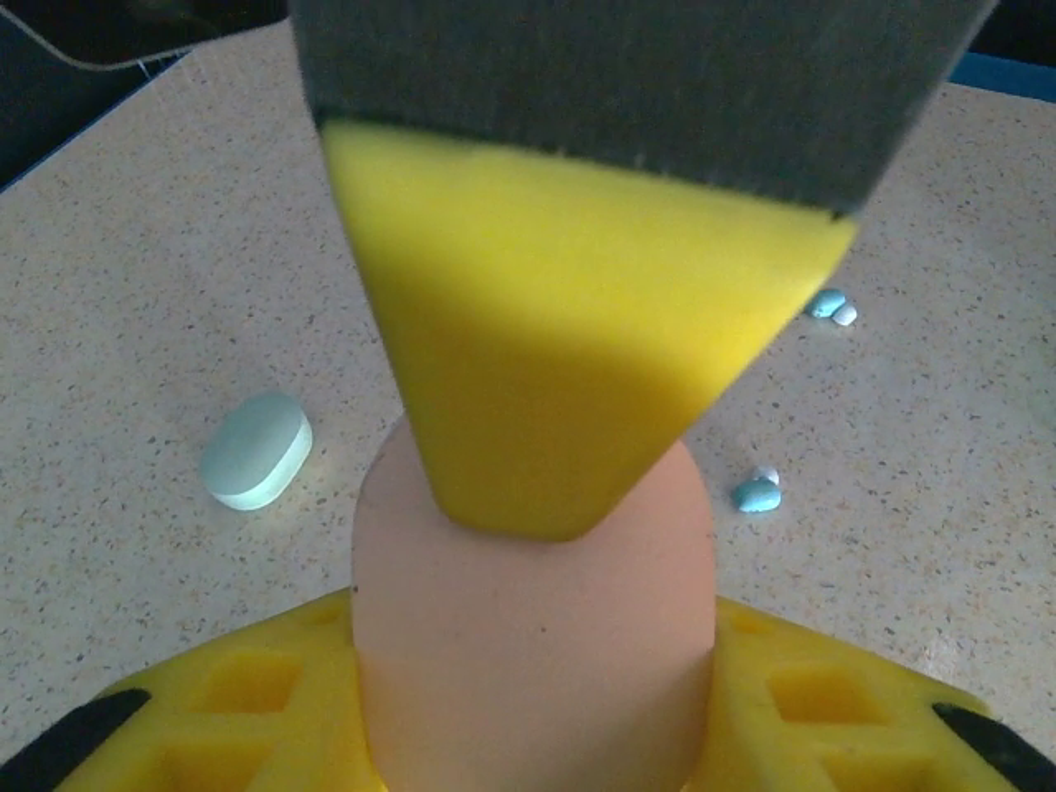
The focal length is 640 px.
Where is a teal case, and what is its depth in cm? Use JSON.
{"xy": [258, 451], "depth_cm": 30.8}
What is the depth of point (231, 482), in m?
0.300
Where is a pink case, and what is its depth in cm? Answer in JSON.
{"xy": [537, 644], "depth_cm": 6.8}
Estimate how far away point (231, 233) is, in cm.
42.9
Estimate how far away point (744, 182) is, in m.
0.040
